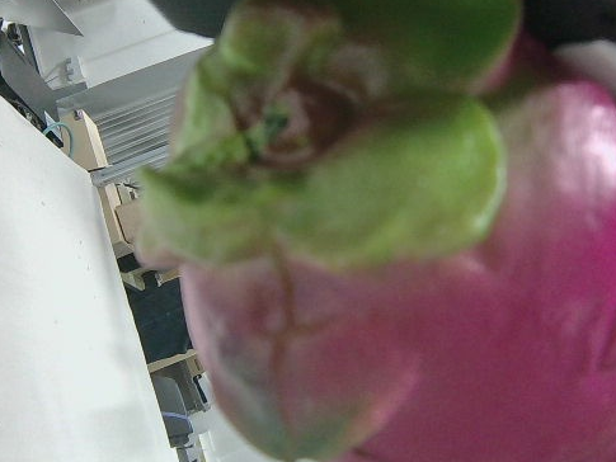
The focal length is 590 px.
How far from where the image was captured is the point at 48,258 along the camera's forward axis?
1.036 metres

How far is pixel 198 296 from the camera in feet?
0.290

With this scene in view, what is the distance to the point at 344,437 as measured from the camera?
0.279 ft

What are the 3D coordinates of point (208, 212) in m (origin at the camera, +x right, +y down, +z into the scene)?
(-0.013, -0.003, 0.080)

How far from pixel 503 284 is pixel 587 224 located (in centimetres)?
1.4

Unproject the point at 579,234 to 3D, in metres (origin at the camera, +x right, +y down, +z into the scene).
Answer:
(0.036, 0.000, 0.076)

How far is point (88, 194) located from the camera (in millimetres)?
1386

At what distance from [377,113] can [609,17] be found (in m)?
0.033

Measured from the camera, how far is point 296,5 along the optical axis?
8.1 cm

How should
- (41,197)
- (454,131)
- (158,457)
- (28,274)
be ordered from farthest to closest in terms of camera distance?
1. (158,457)
2. (41,197)
3. (28,274)
4. (454,131)

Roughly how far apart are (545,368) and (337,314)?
0.098ft

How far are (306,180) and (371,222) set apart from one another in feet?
0.035

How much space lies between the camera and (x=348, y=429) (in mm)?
85

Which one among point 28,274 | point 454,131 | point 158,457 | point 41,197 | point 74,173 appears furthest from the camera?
point 74,173

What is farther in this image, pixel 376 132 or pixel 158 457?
pixel 158 457

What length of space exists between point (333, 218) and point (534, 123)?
0.100ft

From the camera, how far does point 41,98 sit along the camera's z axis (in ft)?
4.629

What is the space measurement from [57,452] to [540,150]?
0.886 metres

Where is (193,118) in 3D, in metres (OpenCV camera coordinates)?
(-0.017, -0.017, 0.089)

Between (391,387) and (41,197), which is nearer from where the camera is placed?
(391,387)

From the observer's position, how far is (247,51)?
0.084 metres

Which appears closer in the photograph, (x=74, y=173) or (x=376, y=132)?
(x=376, y=132)

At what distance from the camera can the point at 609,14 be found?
74 millimetres
